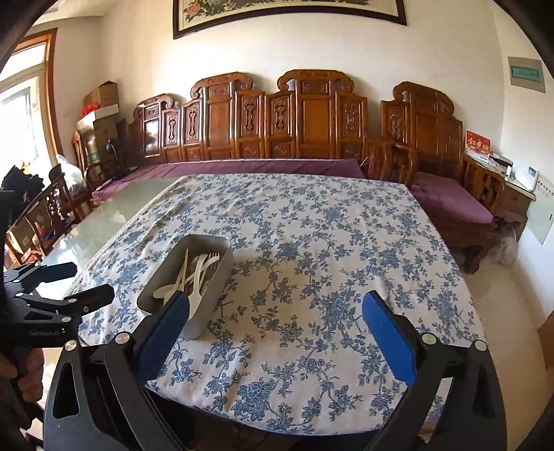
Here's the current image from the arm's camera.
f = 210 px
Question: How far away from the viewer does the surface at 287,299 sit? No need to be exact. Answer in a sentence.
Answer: That's 0.4 m.

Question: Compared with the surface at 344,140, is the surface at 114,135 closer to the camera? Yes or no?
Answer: No

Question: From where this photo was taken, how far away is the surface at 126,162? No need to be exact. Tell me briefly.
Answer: 1.6 m or so.

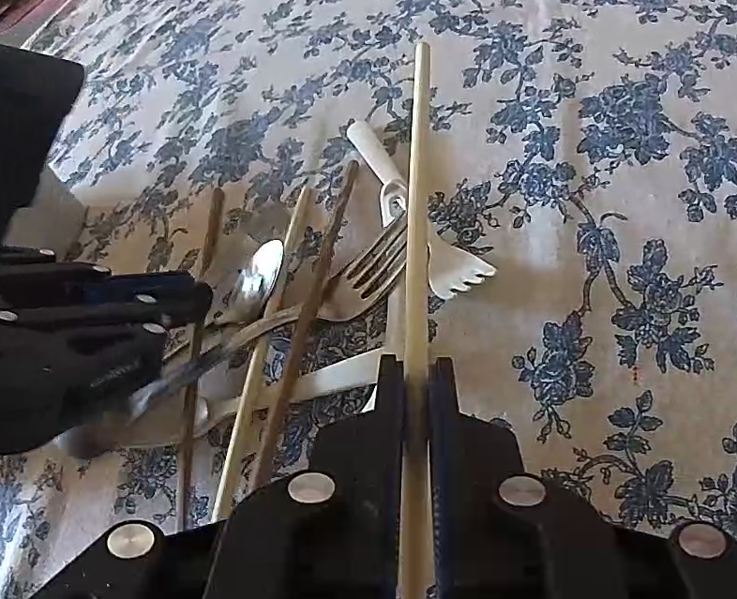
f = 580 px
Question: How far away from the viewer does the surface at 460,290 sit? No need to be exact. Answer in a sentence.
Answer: That's 0.2 m.

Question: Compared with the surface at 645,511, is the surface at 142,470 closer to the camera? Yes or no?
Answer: No

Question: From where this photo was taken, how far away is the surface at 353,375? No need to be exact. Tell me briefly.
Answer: 0.2 m or so.

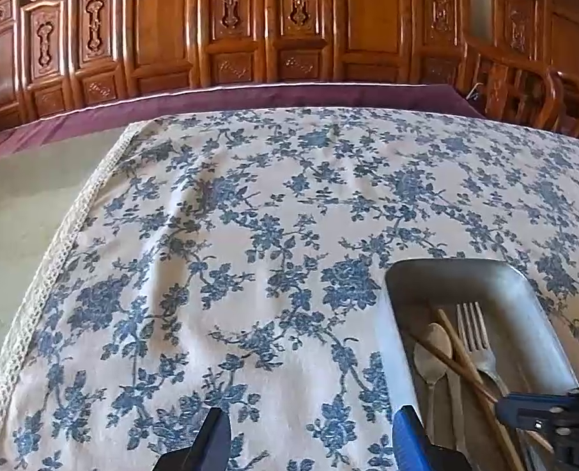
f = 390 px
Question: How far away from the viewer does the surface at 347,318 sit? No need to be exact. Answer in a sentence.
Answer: That's 0.3 m.

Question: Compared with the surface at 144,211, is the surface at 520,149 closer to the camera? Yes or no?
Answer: No

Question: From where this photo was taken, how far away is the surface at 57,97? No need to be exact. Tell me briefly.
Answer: 1.2 m or so.

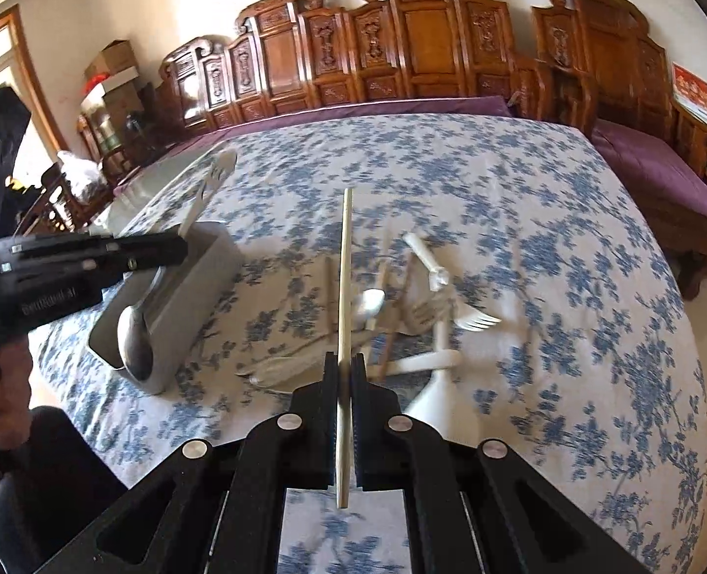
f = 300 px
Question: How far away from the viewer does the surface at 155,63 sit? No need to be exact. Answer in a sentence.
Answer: That's 1.3 m.

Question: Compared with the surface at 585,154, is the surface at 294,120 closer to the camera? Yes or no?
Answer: No

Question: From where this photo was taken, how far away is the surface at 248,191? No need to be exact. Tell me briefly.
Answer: 0.5 m or so.

